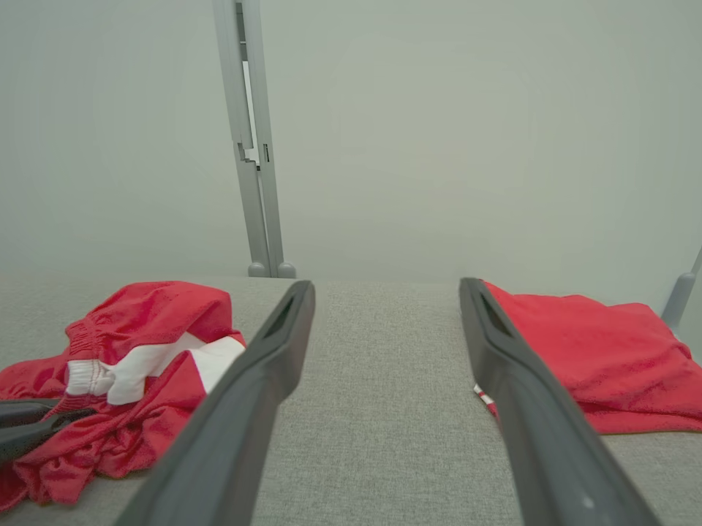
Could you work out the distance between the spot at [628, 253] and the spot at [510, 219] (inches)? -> I get 11.0in.
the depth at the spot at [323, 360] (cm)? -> The camera is 33.0cm from the spot at [323, 360].
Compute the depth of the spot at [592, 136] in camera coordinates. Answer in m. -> Approximately 0.660m.
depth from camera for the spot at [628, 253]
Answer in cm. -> The depth is 74.9cm.
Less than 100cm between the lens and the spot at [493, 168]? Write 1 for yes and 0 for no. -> 1
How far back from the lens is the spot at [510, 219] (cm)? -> It's 74.4cm away.
